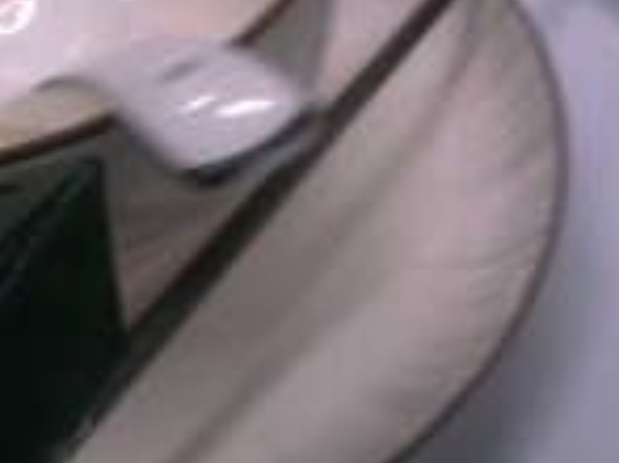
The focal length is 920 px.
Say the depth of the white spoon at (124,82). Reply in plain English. The scene depth at the white spoon at (124,82) is 11.8 cm.
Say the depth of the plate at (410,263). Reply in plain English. The scene depth at the plate at (410,263) is 18.6 cm.
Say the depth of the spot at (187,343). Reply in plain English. The scene depth at the spot at (187,343) is 18.4 cm.
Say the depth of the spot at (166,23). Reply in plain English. The scene depth at the spot at (166,23) is 19.6 cm.
